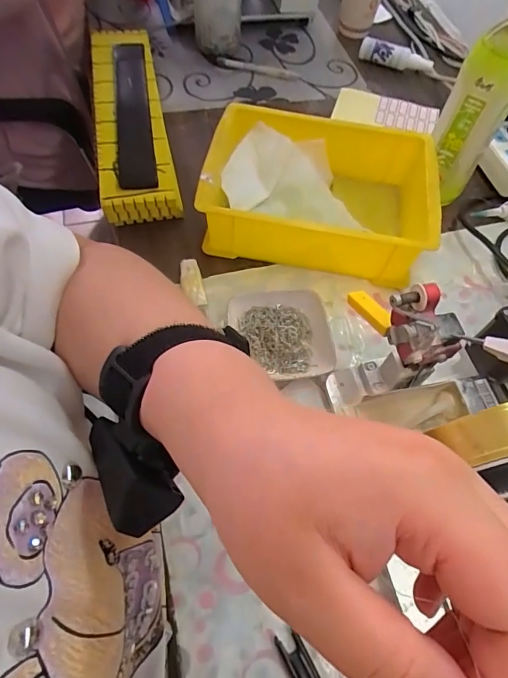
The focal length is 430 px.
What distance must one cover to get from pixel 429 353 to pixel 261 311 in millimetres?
178

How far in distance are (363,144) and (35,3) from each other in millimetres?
529

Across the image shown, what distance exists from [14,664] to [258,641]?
0.180 m

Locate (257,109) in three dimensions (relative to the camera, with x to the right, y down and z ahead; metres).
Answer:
(0.004, -0.271, 0.506)

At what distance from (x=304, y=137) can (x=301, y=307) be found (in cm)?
22.5

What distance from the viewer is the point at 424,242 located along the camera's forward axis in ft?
1.369

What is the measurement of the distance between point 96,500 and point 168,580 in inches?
4.68

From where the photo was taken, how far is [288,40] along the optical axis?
0.734m

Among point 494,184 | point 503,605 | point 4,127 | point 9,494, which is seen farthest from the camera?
point 4,127

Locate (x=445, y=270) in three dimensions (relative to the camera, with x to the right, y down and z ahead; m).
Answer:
(0.227, -0.082, 0.511)

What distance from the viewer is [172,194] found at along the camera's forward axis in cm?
48.2

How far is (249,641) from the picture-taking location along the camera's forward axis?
31.2 cm

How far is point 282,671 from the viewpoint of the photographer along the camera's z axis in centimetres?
30.6

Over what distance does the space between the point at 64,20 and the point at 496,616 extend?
2.923 feet

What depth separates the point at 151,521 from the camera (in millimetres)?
216

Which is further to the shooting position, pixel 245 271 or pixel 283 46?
pixel 283 46

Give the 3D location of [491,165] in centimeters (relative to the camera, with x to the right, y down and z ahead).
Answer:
(28.2, -20.6, 51.0)

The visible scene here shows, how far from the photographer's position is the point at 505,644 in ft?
0.334

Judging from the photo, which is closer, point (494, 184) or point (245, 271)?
point (245, 271)

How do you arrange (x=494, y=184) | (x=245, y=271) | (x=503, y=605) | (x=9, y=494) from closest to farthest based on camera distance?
(x=503, y=605) < (x=9, y=494) < (x=245, y=271) < (x=494, y=184)

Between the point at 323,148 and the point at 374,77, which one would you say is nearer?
the point at 323,148

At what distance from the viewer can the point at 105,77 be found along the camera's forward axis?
1.855 feet

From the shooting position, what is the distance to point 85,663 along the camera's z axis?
0.207 metres
